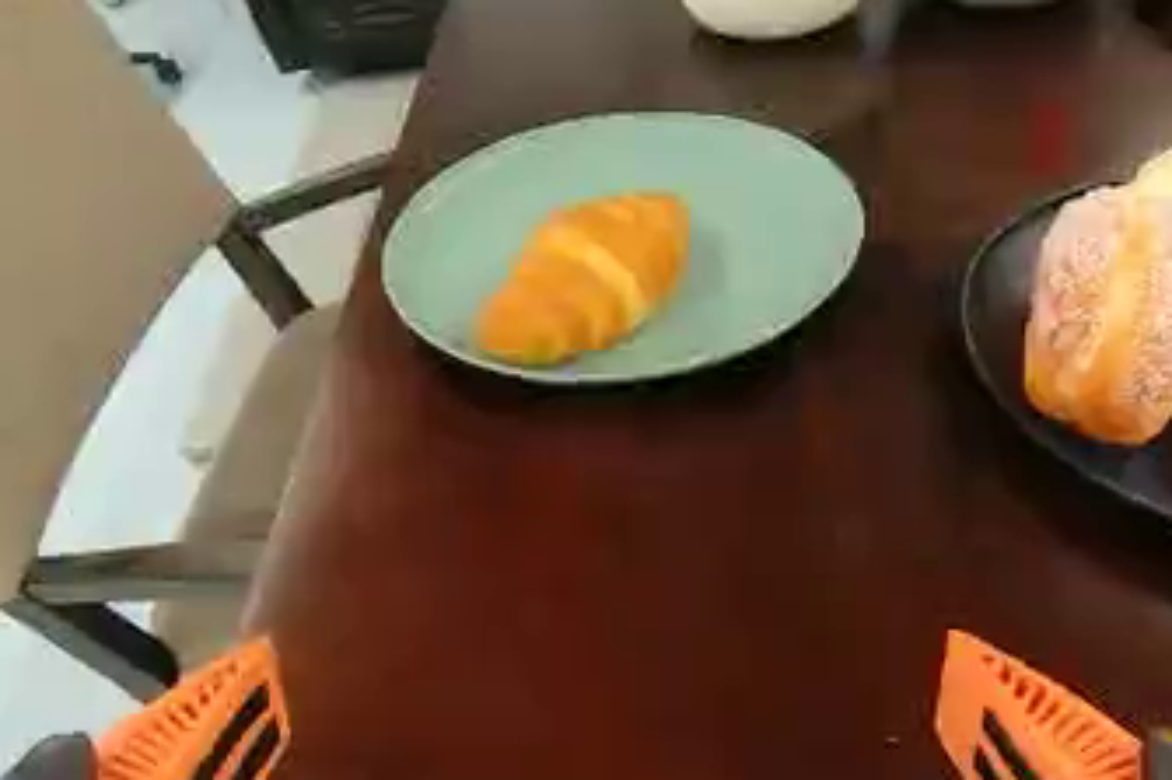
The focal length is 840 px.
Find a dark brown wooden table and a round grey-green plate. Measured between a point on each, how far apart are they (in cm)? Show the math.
Dark brown wooden table: at (617, 673), depth ≈ 29.6 cm
Round grey-green plate: at (771, 250), depth ≈ 43.8 cm
Offset in the image plane ≈ 20.8 cm
Depth offset = 43.8 - 29.6 = 14.2 cm
Total distance = sqrt(offset in the image plane^2 + depth offset^2) = sqrt(20.8^2 + 14.2^2) = 25.2 cm
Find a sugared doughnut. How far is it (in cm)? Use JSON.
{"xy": [1117, 316], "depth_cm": 31.2}
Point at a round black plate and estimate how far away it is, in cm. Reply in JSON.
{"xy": [1163, 484], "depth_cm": 32.0}
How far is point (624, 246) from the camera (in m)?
0.40
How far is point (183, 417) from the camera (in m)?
1.55
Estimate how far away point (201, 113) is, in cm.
251.6
